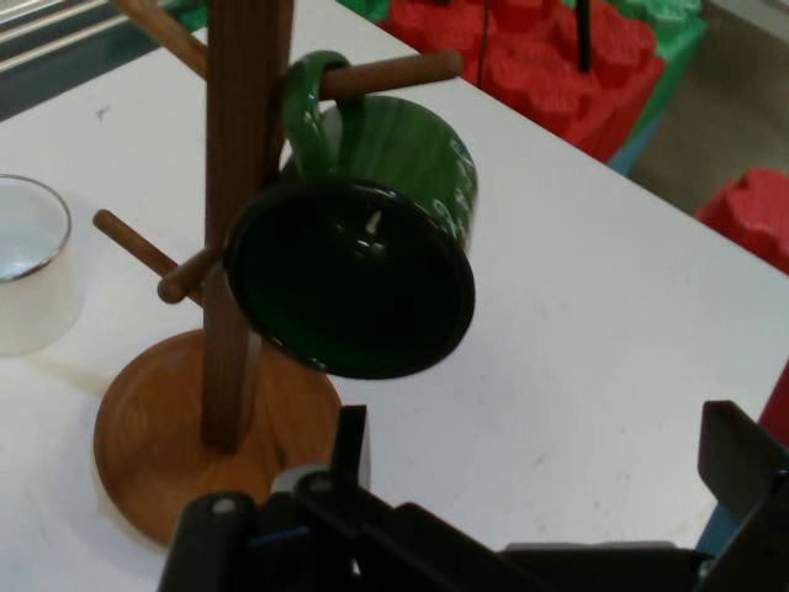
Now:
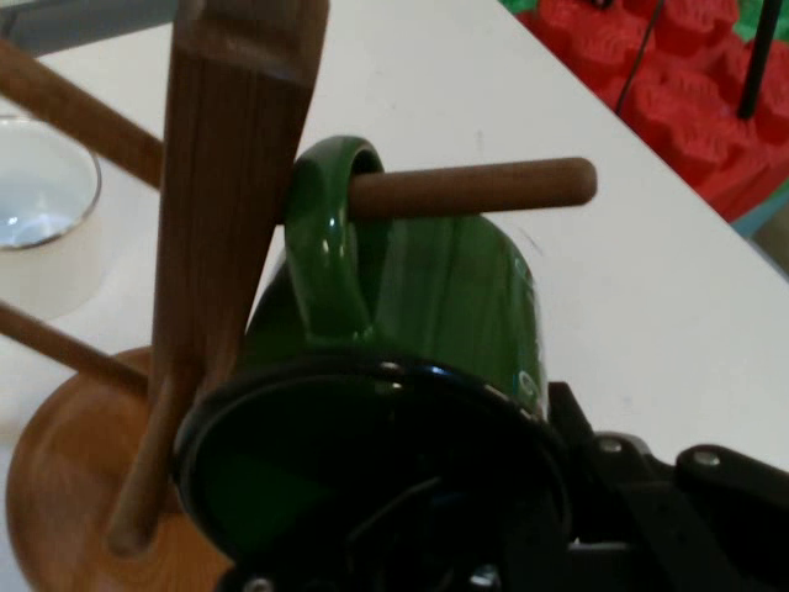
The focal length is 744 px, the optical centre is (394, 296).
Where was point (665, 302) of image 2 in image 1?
[554, 225]
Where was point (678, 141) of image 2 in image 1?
[536, 101]
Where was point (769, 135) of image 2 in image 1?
[610, 81]
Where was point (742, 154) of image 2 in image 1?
[592, 101]
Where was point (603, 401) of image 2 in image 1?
[523, 311]
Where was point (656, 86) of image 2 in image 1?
[506, 60]
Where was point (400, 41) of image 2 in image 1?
hidden
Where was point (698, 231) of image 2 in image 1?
[567, 165]
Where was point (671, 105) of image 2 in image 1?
[522, 73]
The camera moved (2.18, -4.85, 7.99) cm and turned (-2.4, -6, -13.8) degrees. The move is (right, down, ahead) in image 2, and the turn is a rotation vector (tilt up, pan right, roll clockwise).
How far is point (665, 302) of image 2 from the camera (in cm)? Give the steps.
Same point in image 1: (554, 225)
Lens distortion: small
Corrected for the turn = (554, 225) rotated by (2.4, 6, 13.8) degrees = (654, 242)
Shift in y = 242 - 302 = -60 px
Pixels from centre = 242 - 296 = -54 px
Depth = (focal length × move down - pixels from centre × move ahead) / shift = (744 × (-4.85) - (-54) × 7.99) / (-60) = (-3608.4 - (-431.46)) / (-60) = -3176.94 / (-60) = 52.9 cm
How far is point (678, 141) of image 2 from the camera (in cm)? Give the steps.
Same point in image 1: (536, 101)
Lens distortion: small
Corrected for the turn = (536, 101) rotated by (2.4, 6, 13.8) degrees = (669, 112)
Shift in y = 112 - 141 = -29 px
Pixels from centre = 112 - 296 = -184 px
Depth = (focal length × move down - pixels from centre × move ahead) / shift = (744 × (-4.85) - (-184) × 7.99) / (-29) = (-3608.4 - (-1470.16)) / (-29) = -2138.24 / (-29) = 73.7 cm
